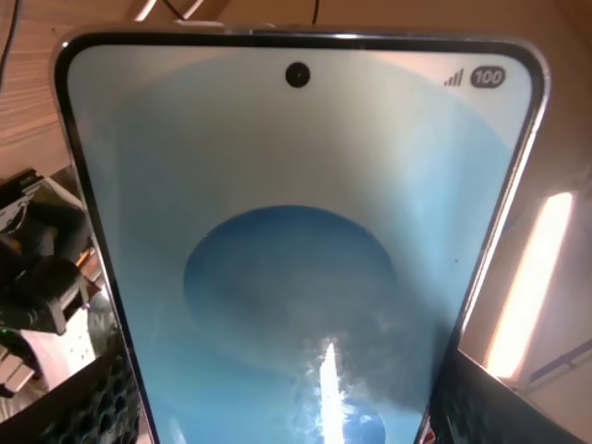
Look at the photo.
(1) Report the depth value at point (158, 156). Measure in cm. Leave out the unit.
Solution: 6.7
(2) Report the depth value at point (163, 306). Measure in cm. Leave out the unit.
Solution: 8.1
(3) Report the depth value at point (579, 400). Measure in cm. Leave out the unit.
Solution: 194.7
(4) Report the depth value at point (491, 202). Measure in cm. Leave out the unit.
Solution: 7.0
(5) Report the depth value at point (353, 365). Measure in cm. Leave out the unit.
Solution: 8.8
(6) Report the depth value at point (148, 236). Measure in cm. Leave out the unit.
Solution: 7.4
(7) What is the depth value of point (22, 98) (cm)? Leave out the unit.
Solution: 38.1
